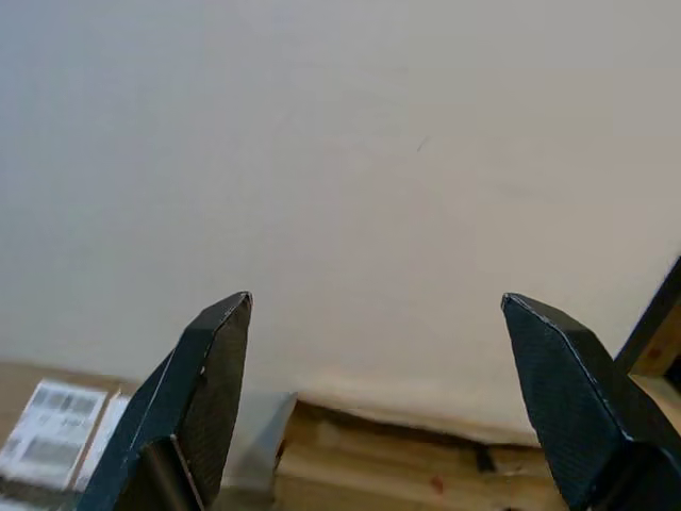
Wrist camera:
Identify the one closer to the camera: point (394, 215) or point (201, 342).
point (201, 342)
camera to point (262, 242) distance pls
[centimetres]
roughly 58.4 cm
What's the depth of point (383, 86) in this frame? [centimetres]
roughly 49.5 cm
